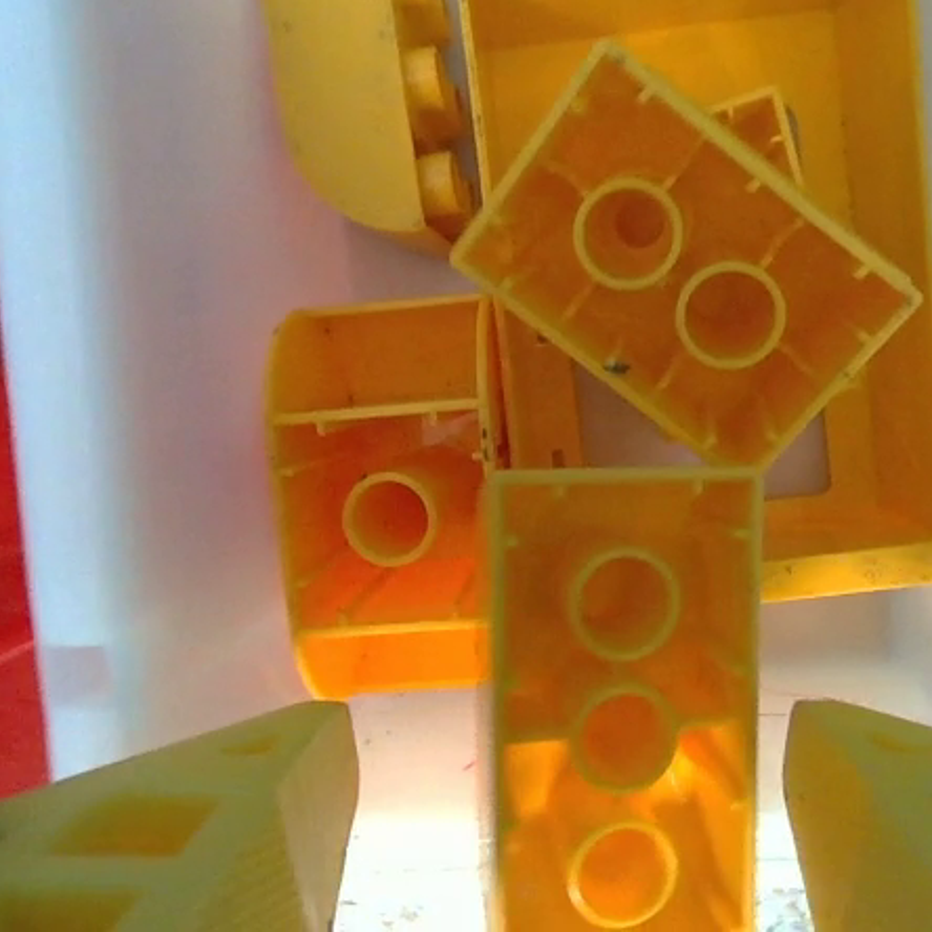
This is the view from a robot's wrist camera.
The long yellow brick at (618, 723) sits 0.7 cm from the gripper's fingertips.
